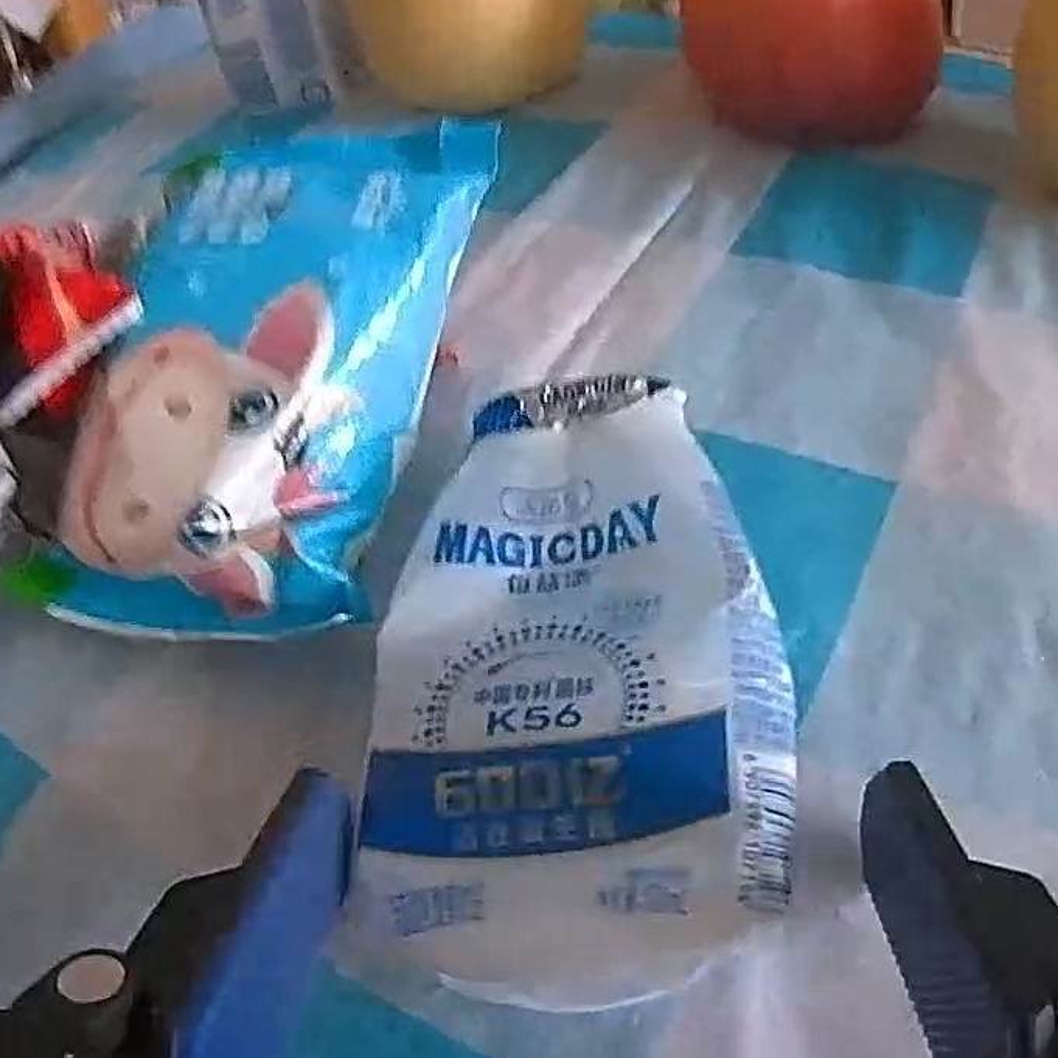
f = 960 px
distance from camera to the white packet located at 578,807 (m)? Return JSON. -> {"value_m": 0.108}
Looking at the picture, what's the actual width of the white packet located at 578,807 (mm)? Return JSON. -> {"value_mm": 54}
